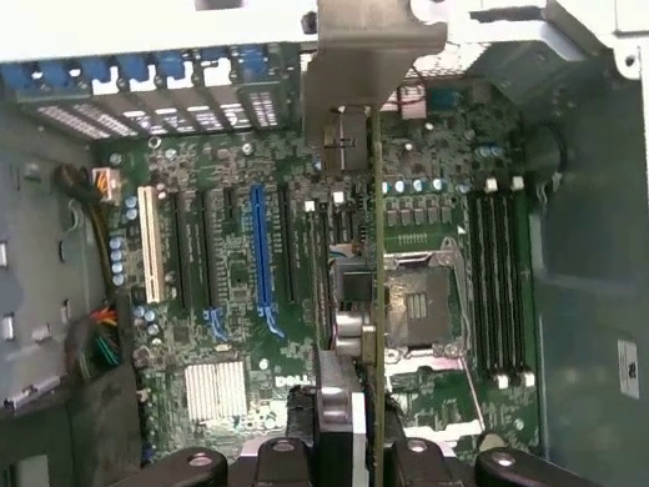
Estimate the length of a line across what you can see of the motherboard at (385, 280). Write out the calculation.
Actual size ≈ 31.1 cm
Edges: (122, 312), (529, 263)
Size in the image = √((529 − 122)² + (312 − 263)²) = 410 px
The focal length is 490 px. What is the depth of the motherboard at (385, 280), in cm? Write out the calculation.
Depth = focal length × actual size / size in the image = 490 × 31.1 / 410 = 37.2 cm
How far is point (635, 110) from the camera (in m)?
0.236
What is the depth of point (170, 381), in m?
0.376
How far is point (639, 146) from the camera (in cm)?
23.5
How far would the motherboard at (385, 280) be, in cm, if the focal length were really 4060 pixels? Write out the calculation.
Depth = focal length × actual size / size in the image = 4060 × 31.1 / 410 = 308.0 cm
